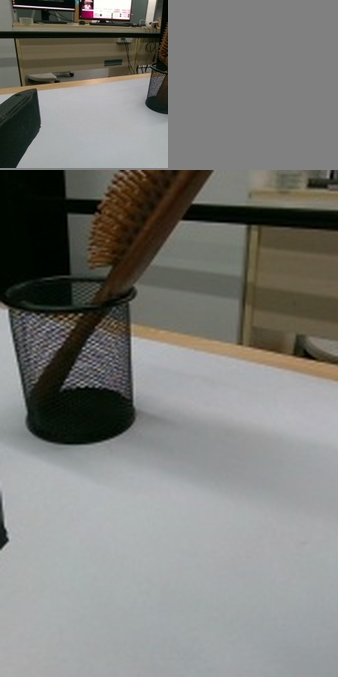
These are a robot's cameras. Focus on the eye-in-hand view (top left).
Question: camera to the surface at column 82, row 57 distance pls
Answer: The surface at column 82, row 57 sits about 5.2 feet away.

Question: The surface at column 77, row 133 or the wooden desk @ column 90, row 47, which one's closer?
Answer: The surface at column 77, row 133, by the look of it.

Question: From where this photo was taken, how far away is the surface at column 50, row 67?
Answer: Maybe 5.0 feet.

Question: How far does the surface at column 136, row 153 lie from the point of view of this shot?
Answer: About 0.8 feet.

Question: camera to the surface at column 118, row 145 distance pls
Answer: About 0.9 feet.

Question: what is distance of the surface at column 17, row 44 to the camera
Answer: 4.4 feet, roughly.

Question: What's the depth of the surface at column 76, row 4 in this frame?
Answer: Approximately 5.6 feet.

